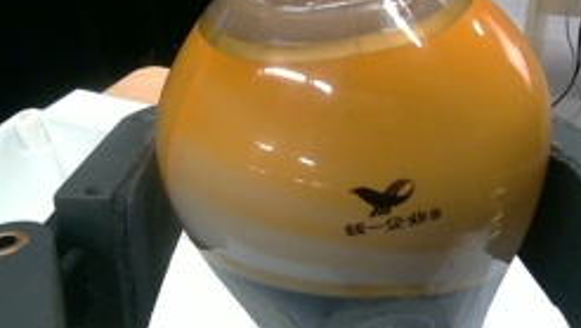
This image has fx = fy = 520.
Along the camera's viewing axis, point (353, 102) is 6 cm out.
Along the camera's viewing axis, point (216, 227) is 7 cm out.
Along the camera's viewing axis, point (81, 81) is 145 cm out.
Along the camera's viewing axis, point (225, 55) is 7 cm out.
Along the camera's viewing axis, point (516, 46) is 7 cm out.
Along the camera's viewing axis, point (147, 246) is 8 cm out.
